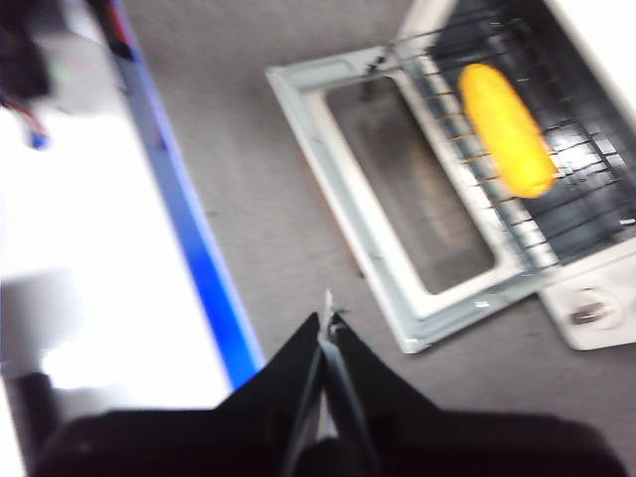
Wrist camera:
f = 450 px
Q: distance from camera to the oven at (596, 308)?
A: about 377 millimetres
Q: Can you tell how far the corn at (505, 129) is from the camera?
A: about 393 millimetres
Q: Estimate the camera's range to the point at (55, 305).
A: about 359 millimetres
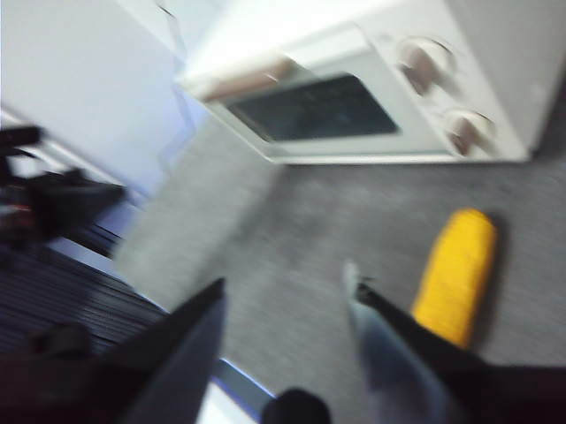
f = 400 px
Q: distance from camera to the oven at (355, 97)?
A: about 345 millimetres
Q: Can you tell how far the corn at (461, 274) is from the camera?
A: about 312 millimetres
Q: Estimate the camera's range to the point at (380, 263).
A: about 401 millimetres
